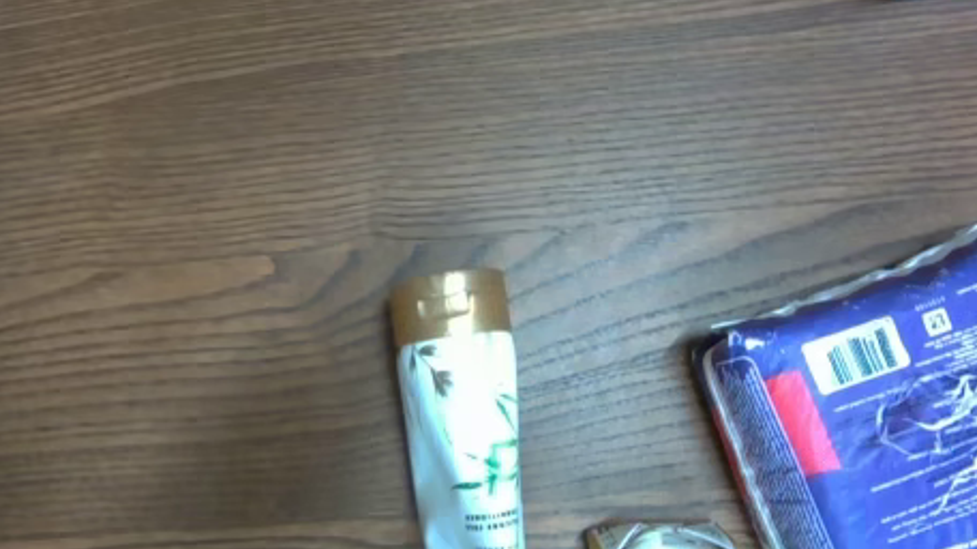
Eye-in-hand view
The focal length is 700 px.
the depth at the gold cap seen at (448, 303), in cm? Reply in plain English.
The gold cap seen at (448, 303) lies at roughly 26.8cm from the camera.
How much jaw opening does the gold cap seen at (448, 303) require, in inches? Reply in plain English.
The gold cap seen at (448, 303) is roughly 1.0in across.
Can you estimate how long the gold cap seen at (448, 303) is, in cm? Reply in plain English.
The longest visible dimension of the gold cap seen at (448, 303) is 4.6cm.
